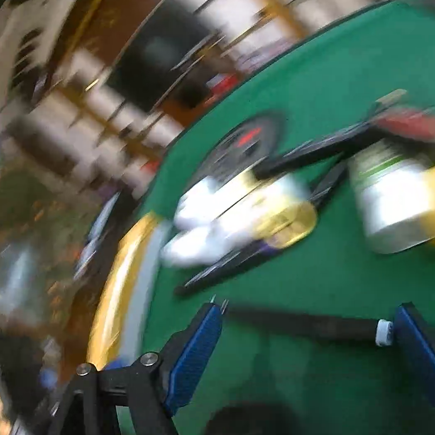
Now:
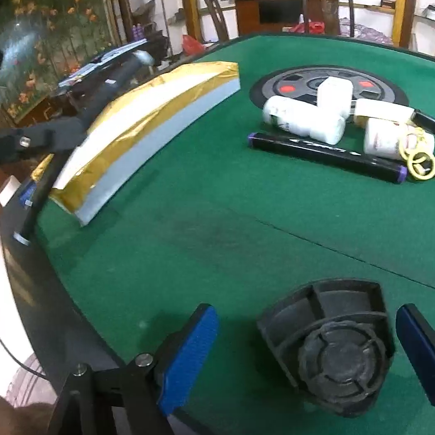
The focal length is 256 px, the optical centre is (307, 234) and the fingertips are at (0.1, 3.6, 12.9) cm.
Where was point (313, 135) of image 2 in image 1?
[204, 261]
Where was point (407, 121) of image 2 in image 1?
[252, 187]
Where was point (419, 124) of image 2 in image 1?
[268, 176]
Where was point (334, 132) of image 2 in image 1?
[216, 244]
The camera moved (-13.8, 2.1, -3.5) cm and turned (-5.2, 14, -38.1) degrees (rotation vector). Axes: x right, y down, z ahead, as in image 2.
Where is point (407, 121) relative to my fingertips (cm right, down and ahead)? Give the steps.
In image 1: (252, 187)
Lens distortion: too large to triangulate
Estimated depth ≈ 20.7 cm
Right of the camera ≈ 9.3 cm
Down from the camera ≈ -10.4 cm
From the fingertips = (right, down, depth) - fingertips = (9.3, -10.4, 20.7) - (0.1, 3.6, 12.9) = (9.2, -14.0, 7.8) cm
Between the fingers? no
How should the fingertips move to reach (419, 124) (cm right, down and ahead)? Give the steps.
In image 1: (268, 176)
Lens distortion: too large to triangulate
Estimated depth ≈ 20.0 cm
Right of the camera ≈ 10.1 cm
Down from the camera ≈ -10.0 cm
From the fingertips = (right, down, depth) - fingertips = (10.1, -10.0, 20.0) - (0.1, 3.6, 12.9) = (10.0, -13.6, 7.1) cm
Between the fingers? no
